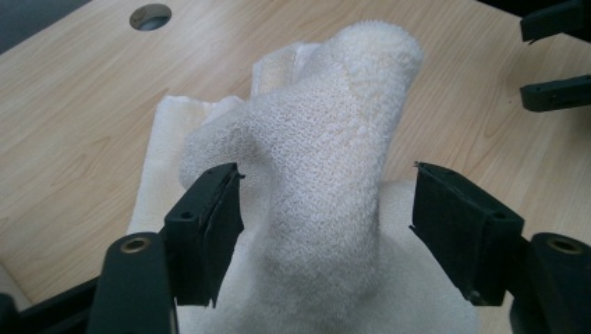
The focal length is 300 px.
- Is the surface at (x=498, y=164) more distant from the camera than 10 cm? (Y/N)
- Y.
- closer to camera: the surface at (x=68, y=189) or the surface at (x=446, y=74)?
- The surface at (x=68, y=189).
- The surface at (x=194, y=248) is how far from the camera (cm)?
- Approx. 6.9 cm.
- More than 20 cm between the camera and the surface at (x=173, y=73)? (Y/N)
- Y.
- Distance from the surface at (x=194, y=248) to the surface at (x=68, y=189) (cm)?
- Approx. 25.0 cm.
